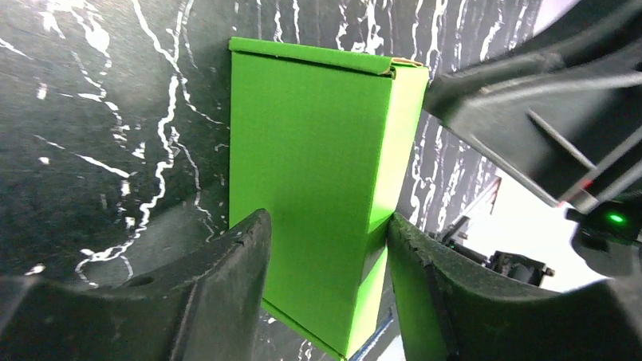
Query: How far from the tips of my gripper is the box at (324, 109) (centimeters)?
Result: 4.8
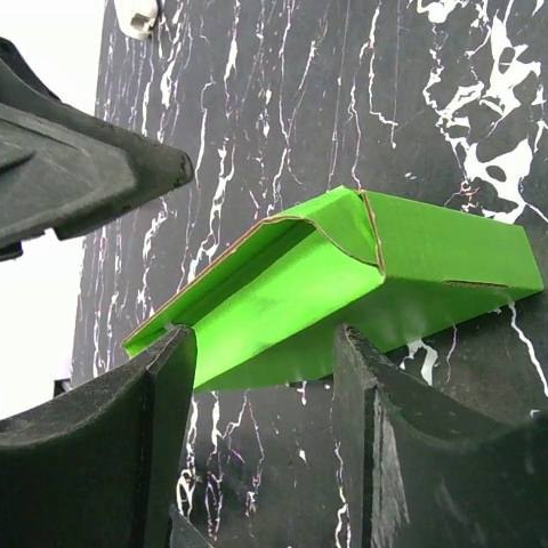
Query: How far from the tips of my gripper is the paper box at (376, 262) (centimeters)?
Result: 4.4
